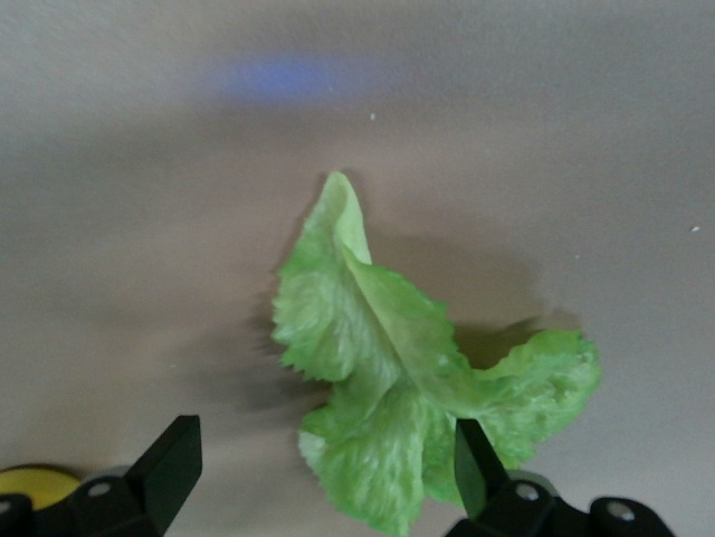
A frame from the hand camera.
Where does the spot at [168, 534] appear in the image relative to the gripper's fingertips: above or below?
Below
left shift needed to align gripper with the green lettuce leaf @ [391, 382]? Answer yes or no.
No
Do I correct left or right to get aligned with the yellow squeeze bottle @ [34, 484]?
Left
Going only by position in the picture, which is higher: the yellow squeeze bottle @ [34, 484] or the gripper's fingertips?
The gripper's fingertips
